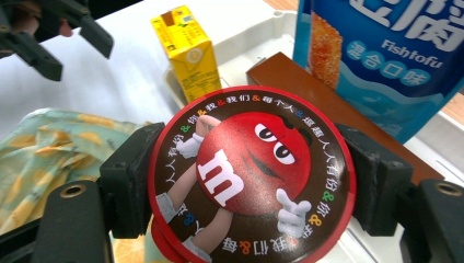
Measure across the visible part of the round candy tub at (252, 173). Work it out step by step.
True span: about 6.6 cm
Edges: (149, 173), (355, 173)
Apparent span = 355 - 149 = 206 px
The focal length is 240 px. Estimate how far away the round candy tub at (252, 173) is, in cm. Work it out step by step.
Depth = focal length * true span / apparent span = 240 * 6.6 / 206 = 7.7 cm
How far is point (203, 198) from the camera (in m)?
0.074
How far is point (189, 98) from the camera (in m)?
0.248
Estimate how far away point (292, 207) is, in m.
0.072
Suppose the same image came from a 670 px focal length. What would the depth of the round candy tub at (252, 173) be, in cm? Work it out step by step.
Depth = focal length * true span / apparent span = 670 * 6.6 / 206 = 21.5 cm
